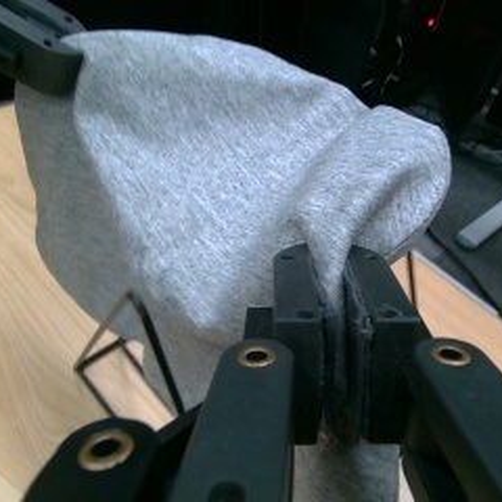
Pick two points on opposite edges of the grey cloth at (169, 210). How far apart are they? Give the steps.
Real span ≈ 14.1 cm
Edges: (78, 302), (308, 73)
Span in the image = sqrt((308 - 78)^2 + (302 - 73)^2) = 325 px
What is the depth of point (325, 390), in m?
0.092
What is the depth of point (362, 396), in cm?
8.2
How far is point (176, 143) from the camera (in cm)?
17.9
